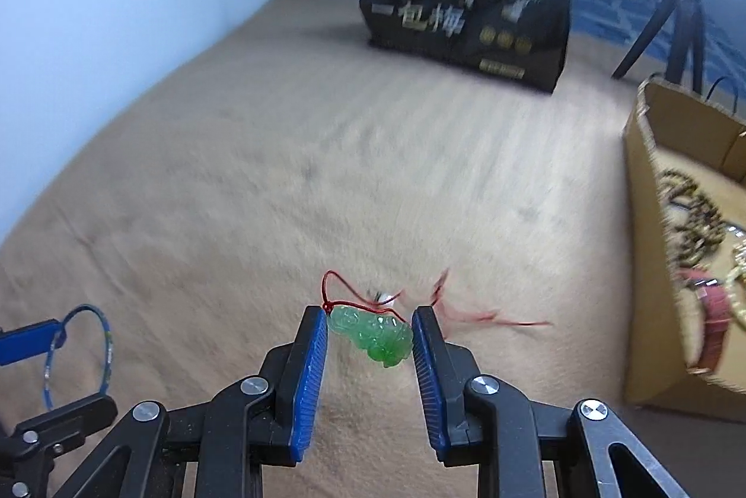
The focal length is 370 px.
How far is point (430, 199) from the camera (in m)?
0.25
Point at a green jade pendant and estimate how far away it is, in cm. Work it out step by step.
Pixel: (381, 335)
Edge pixels: (360, 348), (382, 313)
Size in pixels = √((382 − 360)² + (348 − 313)²) = 41 px
Actual size ≈ 1.4 cm
Distance from the camera = focal length × actual size ÷ size in pixels = 370 × 1.4 ÷ 41 = 12.6 cm
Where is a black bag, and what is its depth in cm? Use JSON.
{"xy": [480, 3], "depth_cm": 30.4}
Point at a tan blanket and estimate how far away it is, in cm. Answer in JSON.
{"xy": [299, 150], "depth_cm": 29.3}
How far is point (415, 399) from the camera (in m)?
0.17
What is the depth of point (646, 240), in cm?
17.4
